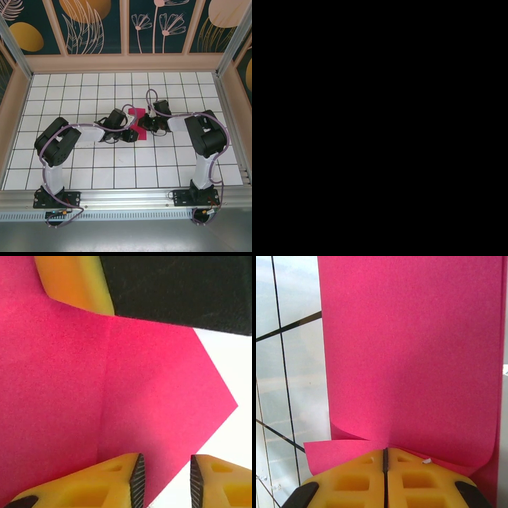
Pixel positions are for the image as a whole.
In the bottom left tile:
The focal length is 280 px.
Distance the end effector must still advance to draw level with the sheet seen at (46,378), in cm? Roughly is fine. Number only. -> 1
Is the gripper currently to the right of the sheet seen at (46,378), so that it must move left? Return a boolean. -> true
